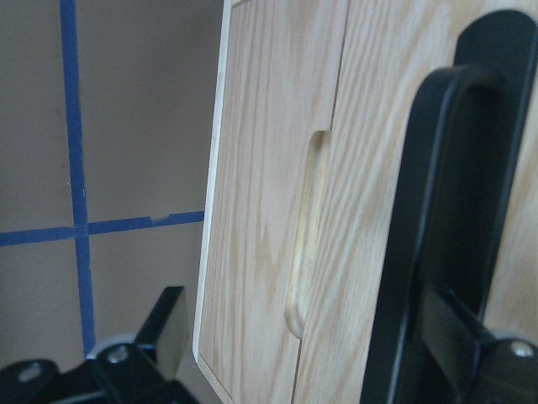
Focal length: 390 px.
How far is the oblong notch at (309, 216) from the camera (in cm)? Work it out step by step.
True size: about 12.2 cm
Endpoints: (292, 333), (322, 130)
Size in pixels = sqrt((322 - 292)^2 + (333 - 130)^2) = 205 px
Distance = focal length * true size / size in pixels = 390 * 12.2 / 205 = 23.2 cm
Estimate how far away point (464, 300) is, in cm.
14.5
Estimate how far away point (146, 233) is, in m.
0.339
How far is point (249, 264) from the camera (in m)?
0.287
